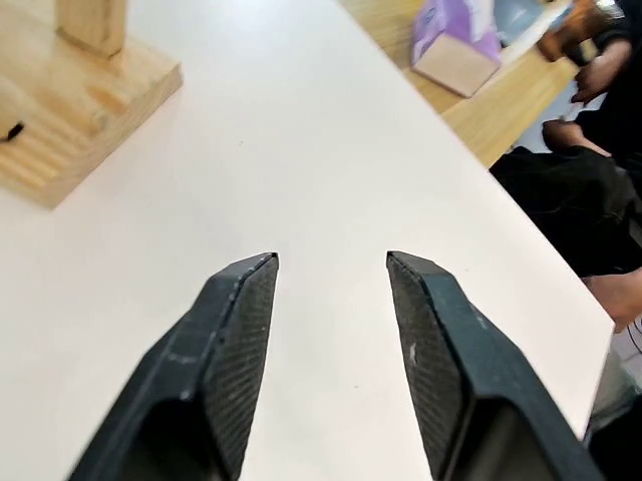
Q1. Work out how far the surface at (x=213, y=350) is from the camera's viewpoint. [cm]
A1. Approximately 5.7 cm.

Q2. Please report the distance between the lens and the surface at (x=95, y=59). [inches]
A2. Maybe 8.1 in.

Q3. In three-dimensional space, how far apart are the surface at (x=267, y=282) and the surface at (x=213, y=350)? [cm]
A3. They're about 3.3 cm apart.

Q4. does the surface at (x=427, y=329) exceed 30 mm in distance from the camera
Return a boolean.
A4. True

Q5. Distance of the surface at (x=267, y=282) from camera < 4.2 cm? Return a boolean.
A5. False

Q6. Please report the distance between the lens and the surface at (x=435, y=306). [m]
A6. 0.064 m, roughly.

